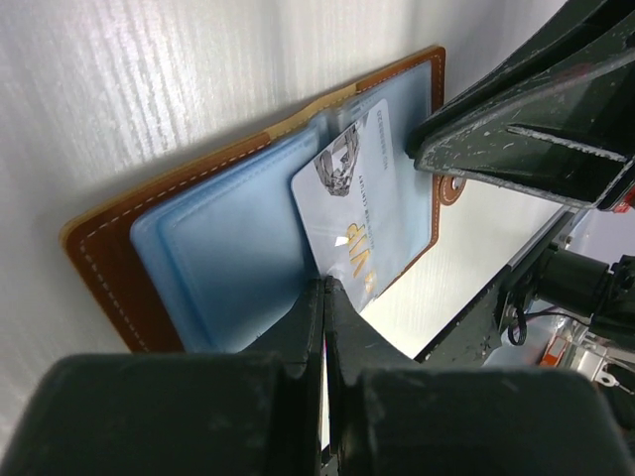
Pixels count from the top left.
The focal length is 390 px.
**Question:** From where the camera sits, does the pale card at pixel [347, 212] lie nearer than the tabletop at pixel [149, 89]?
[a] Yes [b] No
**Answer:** [b] No

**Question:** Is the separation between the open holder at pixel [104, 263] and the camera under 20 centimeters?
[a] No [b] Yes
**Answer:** [b] Yes

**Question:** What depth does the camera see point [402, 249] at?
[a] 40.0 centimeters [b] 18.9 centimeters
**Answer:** [b] 18.9 centimeters

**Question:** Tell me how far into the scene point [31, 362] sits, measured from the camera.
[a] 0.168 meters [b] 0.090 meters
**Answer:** [b] 0.090 meters

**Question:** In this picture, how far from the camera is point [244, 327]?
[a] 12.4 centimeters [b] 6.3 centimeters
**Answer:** [a] 12.4 centimeters

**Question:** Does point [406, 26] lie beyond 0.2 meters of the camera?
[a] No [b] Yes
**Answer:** [a] No

